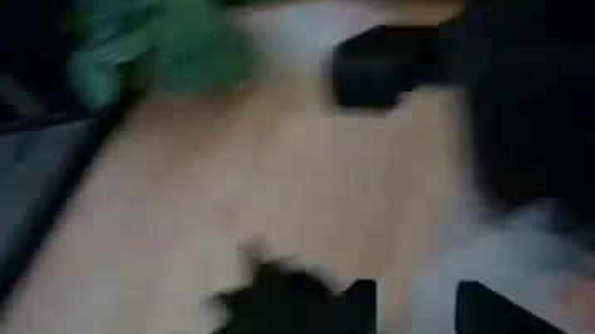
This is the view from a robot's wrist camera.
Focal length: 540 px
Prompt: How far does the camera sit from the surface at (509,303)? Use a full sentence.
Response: The surface at (509,303) has a depth from the camera of 3.5 inches.

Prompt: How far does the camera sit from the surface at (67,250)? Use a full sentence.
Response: The surface at (67,250) has a depth from the camera of 19.4 inches.

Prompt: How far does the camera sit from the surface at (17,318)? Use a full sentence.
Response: The surface at (17,318) has a depth from the camera of 18.2 inches.

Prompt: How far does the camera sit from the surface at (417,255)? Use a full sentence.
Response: The surface at (417,255) has a depth from the camera of 12.4 inches.

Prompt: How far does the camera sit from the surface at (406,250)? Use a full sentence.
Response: The surface at (406,250) has a depth from the camera of 12.7 inches.

